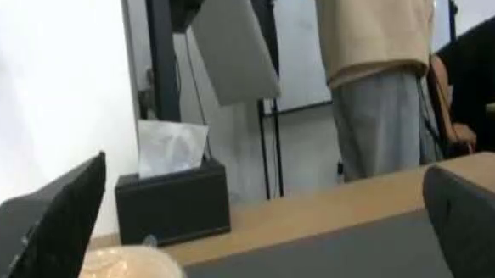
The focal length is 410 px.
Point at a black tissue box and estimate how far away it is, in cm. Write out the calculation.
Location: (179, 207)
Endpoints: (118, 215), (227, 195)
Size in pixels = sqrt((227 - 118)**2 + (215 - 195)**2) = 111 px
Physical size ~ 19.5 cm
Distance from the camera = focal length * physical size / size in pixels = 410 * 19.5 / 111 = 72.0 cm
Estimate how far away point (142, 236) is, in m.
0.73
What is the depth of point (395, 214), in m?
0.72
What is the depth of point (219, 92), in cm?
226.2
